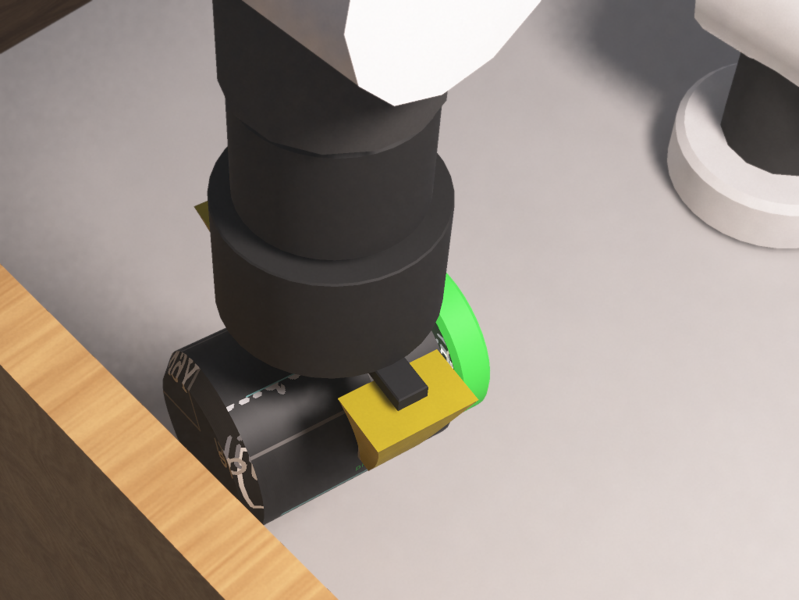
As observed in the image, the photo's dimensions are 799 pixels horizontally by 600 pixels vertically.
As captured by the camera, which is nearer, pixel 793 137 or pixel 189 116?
pixel 793 137

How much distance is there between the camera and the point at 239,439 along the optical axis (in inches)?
18.17

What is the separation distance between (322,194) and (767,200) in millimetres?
388

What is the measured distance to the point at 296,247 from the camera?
40.7cm

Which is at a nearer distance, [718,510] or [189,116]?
[718,510]

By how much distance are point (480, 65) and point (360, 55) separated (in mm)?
53

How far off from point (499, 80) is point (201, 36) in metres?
0.18

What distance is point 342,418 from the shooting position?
477 mm

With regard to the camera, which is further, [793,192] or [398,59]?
[793,192]

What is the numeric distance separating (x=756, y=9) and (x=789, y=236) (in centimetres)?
13.3

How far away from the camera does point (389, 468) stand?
659 mm

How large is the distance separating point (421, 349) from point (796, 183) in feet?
1.03

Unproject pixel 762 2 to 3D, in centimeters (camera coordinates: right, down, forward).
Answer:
(16.8, -13.8, 64.5)

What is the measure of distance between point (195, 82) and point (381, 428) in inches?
16.46

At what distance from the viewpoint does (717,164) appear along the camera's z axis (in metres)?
0.73

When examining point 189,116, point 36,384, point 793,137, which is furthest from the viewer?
point 189,116

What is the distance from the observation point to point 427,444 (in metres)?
0.67

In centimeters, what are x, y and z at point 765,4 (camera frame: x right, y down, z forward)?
(17.0, -13.7, 64.4)

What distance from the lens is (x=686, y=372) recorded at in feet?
2.27

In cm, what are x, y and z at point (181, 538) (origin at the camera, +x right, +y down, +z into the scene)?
(-5.5, 6.0, 35.1)

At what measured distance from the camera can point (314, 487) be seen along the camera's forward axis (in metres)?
0.48

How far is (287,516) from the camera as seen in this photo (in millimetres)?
644

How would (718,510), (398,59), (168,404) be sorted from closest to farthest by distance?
(398,59) → (168,404) → (718,510)
